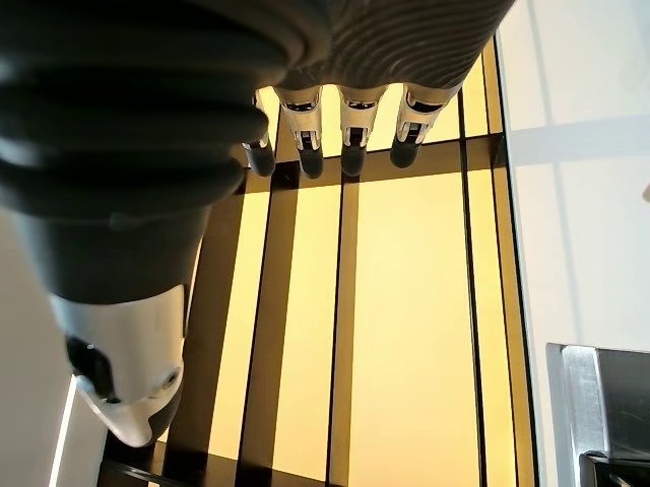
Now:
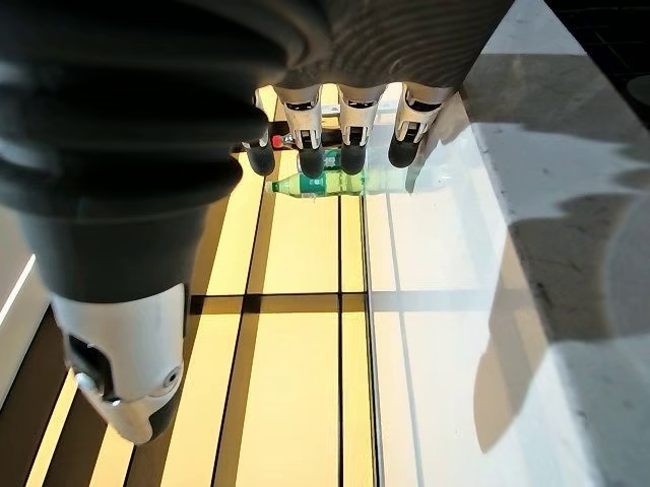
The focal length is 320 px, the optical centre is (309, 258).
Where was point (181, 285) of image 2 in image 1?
on the gripper
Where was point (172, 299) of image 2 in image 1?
on the gripper
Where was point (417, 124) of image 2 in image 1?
on the gripper
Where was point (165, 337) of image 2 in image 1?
on the gripper
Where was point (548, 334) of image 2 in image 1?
out of view
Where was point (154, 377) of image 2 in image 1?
on the gripper
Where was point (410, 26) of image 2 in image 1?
on the gripper
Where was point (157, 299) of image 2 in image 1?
on the gripper
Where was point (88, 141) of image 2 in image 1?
on the gripper
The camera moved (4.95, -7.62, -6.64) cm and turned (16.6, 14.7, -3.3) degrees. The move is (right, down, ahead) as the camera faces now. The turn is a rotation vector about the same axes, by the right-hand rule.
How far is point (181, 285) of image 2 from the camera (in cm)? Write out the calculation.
Match in image 1: it moves with the camera, so can't triangulate
Estimated depth ≈ 7.2 cm
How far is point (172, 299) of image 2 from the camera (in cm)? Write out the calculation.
Match in image 1: it moves with the camera, so can't triangulate
Estimated depth ≈ 7.2 cm
